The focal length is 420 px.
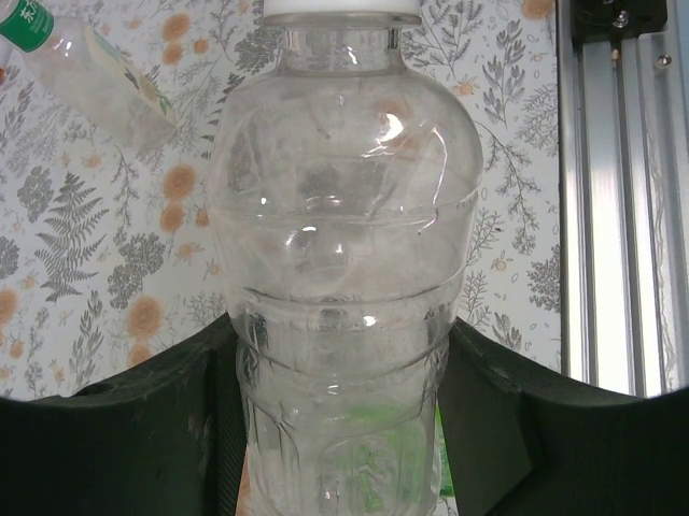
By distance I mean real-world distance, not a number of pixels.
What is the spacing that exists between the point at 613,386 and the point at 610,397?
0.281 meters

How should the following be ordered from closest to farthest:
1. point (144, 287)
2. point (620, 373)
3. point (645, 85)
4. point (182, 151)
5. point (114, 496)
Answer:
point (114, 496) < point (620, 373) < point (645, 85) < point (144, 287) < point (182, 151)

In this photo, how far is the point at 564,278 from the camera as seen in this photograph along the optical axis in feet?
1.068

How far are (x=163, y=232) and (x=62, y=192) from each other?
161mm

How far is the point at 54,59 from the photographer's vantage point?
0.346 m

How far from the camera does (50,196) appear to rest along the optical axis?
19.67 inches

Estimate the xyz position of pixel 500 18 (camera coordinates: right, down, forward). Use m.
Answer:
(0.153, -0.230, 0.399)

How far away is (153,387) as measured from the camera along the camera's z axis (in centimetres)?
7.6

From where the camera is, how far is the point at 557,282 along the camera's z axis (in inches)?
12.86

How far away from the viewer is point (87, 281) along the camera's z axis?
45.1cm

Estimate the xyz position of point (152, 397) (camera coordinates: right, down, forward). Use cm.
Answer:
(-3.2, 2.3, 7.1)

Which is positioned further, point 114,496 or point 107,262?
point 107,262

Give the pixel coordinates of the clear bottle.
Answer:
(345, 246)

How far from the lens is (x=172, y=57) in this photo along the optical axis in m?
0.504

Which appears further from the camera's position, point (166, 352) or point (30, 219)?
point (30, 219)

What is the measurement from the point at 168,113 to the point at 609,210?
0.440 metres

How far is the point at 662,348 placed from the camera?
0.297 meters

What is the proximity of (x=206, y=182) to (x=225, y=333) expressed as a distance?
1.185ft
